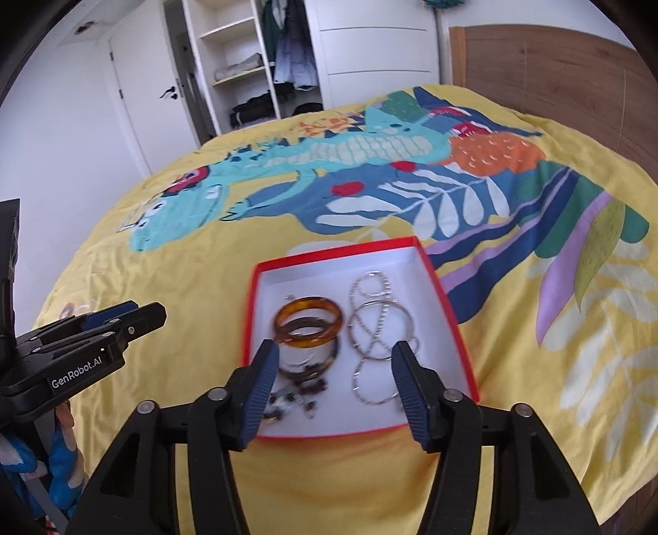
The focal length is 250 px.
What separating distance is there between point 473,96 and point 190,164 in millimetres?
1115

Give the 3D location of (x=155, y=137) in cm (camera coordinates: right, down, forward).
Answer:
(-151.6, -121.1, 149.0)

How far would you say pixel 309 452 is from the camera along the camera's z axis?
18.8cm

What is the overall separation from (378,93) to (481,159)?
45.09 inches

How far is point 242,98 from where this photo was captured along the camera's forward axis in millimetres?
1440

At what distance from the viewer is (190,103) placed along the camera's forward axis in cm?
129.0

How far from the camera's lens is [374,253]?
309 millimetres

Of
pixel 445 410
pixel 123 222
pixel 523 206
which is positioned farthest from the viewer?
pixel 123 222

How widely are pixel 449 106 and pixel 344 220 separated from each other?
645 millimetres

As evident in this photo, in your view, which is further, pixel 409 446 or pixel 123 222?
pixel 123 222

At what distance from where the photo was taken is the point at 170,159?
1.66 m

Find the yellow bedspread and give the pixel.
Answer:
(535, 391)

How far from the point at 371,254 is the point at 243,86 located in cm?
189.8

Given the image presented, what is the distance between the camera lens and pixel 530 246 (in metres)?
0.28

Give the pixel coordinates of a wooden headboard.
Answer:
[555,70]

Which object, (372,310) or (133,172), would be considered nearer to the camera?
(372,310)

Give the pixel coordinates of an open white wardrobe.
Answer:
(255, 62)

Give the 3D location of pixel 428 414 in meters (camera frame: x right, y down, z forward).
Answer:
(0.029, 0.041, 0.067)

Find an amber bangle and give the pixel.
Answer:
[309, 321]

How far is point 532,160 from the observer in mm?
329

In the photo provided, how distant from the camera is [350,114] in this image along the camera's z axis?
869mm
